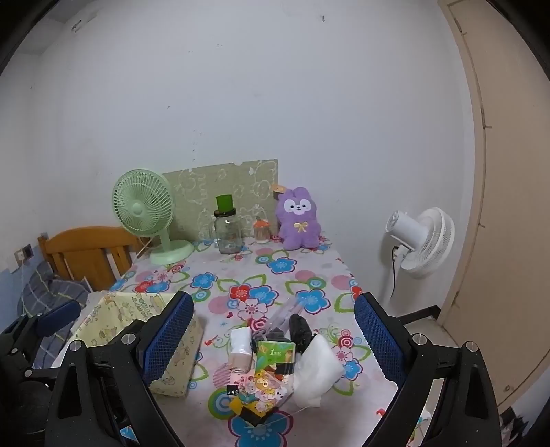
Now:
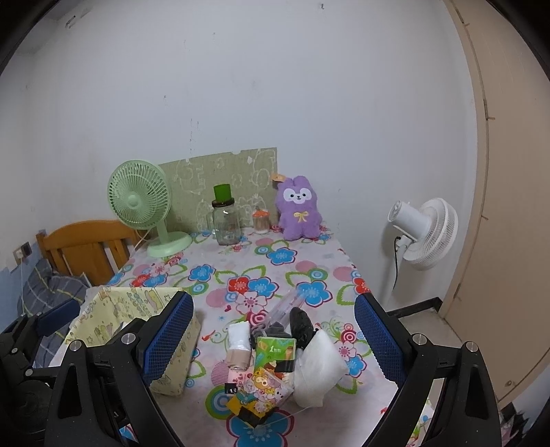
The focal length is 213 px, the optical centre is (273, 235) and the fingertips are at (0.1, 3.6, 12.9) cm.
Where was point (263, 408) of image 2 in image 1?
[264, 408]
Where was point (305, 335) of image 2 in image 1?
[303, 340]
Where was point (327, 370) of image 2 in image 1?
[325, 373]
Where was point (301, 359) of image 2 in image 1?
[300, 362]
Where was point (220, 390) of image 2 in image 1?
[222, 392]
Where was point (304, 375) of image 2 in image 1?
[302, 377]
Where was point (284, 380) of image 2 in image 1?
[283, 382]
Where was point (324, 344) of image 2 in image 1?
[322, 348]
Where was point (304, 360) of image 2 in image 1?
[303, 363]
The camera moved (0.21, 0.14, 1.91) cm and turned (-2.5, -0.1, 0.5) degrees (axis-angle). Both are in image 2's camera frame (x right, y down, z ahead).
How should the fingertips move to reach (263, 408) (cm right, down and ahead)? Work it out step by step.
Match in image 1: (264, 408)
Lens distortion: large, but it has little effect on this depth
With the camera's turn undone = (264, 408) rotated by (2.5, 0.1, -0.5) degrees = (266, 393)
Disparity in y = 393 - 408 = -15 px
Pixels from centre = 393 - 235 = 158 px
Depth = (focal length · move down - pixels from centre · move ahead) / disparity = (213 · 0.14 - 158 · 1.91) / (-15) = (29.82 - 301.78) / (-15) = -271.96 / (-15) = 18.1 cm
Right of the camera ≈ -1.1 cm
Down from the camera ≈ 19.6 cm
From the fingertips = (right, down, depth) - fingertips = (-1.1, 19.6, 18.1) - (0.1, 3.6, 12.9) = (-1.2, 16.0, 5.2) cm
Would the fingertips close on that exact spot? no
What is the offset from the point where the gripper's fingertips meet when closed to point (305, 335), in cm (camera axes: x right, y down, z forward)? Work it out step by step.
Match in image 1: (303, 340)
Lens distortion: small
With the camera's turn undone = (303, 340) rotated by (2.5, 0.1, -0.5) degrees = (304, 328)
Disparity in y = 328 - 335 = -7 px, too small to triangulate
Estimated depth ≈ 28.1 cm
Right of the camera ≈ 4.6 cm
Down from the camera ≈ 14.5 cm
From the fingertips = (right, down, depth) - fingertips = (4.6, 14.5, 28.1) - (0.1, 3.6, 12.9) = (4.5, 10.9, 15.2) cm
Would the fingertips close on that exact spot? no
